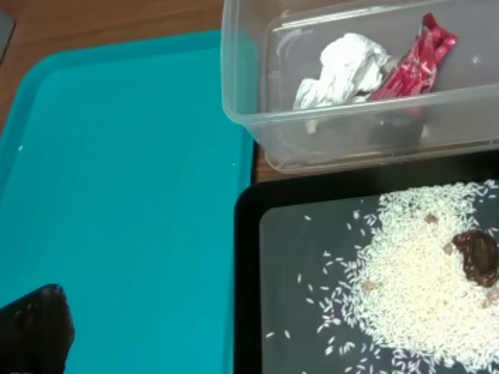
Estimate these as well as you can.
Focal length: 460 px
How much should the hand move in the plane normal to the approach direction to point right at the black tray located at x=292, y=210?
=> 0.3 cm right; 15.5 cm down.
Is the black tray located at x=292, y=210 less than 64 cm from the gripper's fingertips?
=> Yes.
